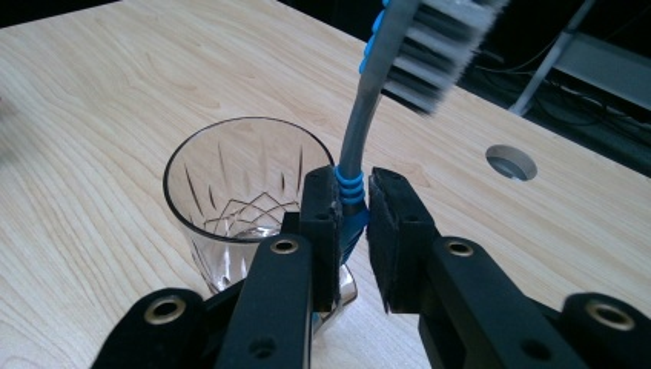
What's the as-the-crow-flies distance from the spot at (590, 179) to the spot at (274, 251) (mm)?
around 371 mm

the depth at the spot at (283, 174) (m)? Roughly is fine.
around 0.21 m

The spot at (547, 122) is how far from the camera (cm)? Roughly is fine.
around 154 cm

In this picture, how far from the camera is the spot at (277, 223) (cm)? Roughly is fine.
around 24 cm

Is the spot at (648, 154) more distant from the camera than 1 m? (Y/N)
Y

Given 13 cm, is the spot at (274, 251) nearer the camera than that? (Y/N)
Y

